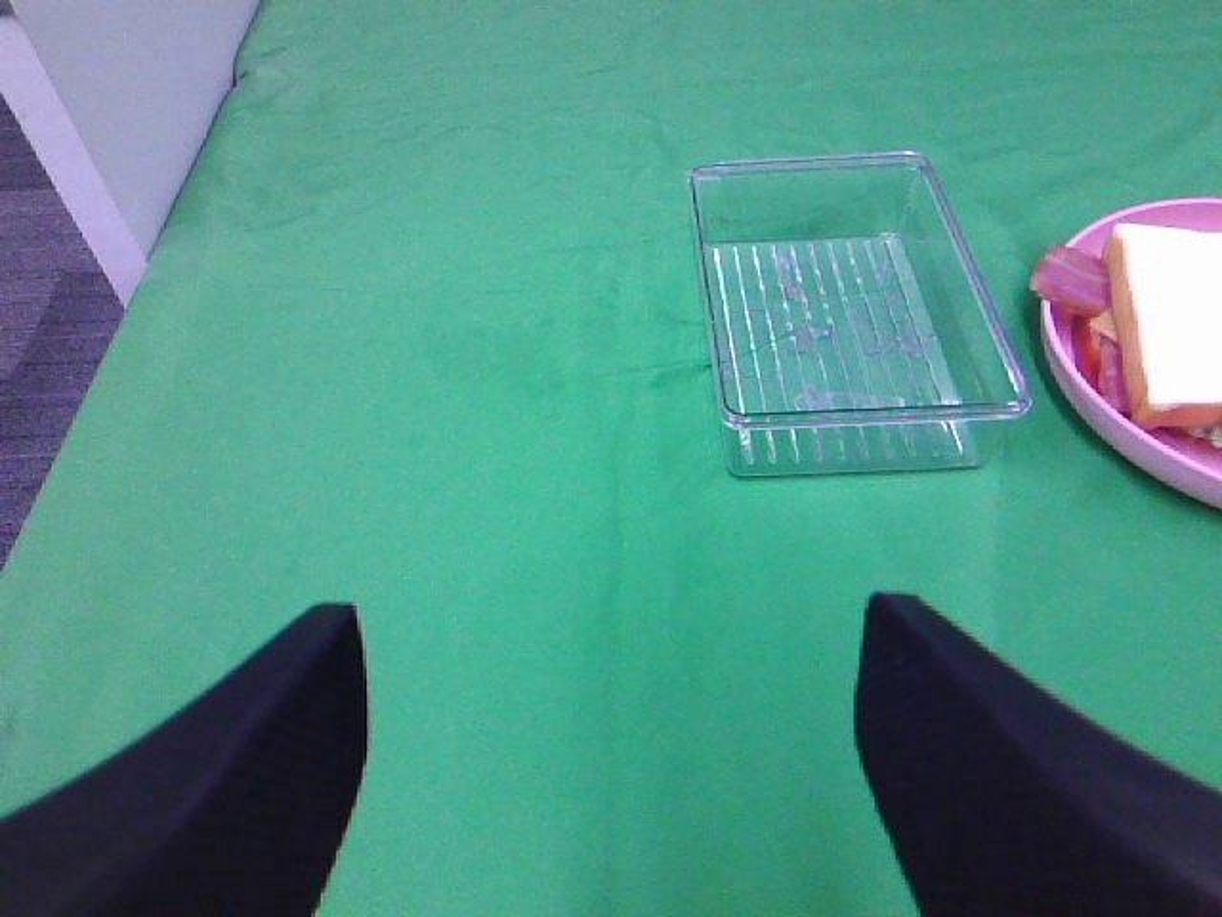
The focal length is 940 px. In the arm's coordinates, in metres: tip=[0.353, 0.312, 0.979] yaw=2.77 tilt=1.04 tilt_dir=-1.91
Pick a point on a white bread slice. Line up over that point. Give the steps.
White bread slice: at (1165, 272)
Going straight down, the gripper lands: below the picture
Error right in the picture ≈ 0.257 m
Error up in the picture ≈ 0.282 m
Picture right, in the arm's axes = (cos(yaw), sin(yaw)) = (cos(2.77), sin(2.77)) = (-0.932, 0.363)
Picture up, in the arm's axes = (-sin(yaw), cos(yaw)) = (-0.363, -0.932)
Move = error right × picture right + error up × picture up = 0.257 × (-0.932, 0.363) + 0.282 × (-0.363, -0.932) = (-0.342, -0.170) m
New position = tip + move = (0.353, 0.312) + (-0.342, -0.170) = (0.011, 0.142) m
Length of the move = √((-0.342)² + (-0.170)²) = 0.382 m
Already lined up (within 0.02 m)? 0.382 ≥ 0.02, so no
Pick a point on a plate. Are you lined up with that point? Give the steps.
Plate: at (1177, 459)
Going straight down, the gripper lands: below the picture
Error right in the picture ≈ 0.238 m
Error up in the picture ≈ 0.189 m
Picture right, in the arm's axes = (cos(yaw), sin(yaw)) = (cos(2.77), sin(2.77)) = (-0.932, 0.363)
Picture up, in the arm's axes = (-sin(yaw), cos(yaw)) = (-0.363, -0.932)
Move = error right × picture right + error up × picture up = 0.238 × (-0.932, 0.363) + 0.189 × (-0.363, -0.932) = (-0.290, -0.090) m
New position = tip + move = (0.353, 0.312) + (-0.290, -0.090) = (0.063, 0.222) m
Length of the move = √((-0.290)² + (-0.090)²) = 0.304 m
Lined up (within 0.02 m)? 0.304 ≥ 0.02, so no
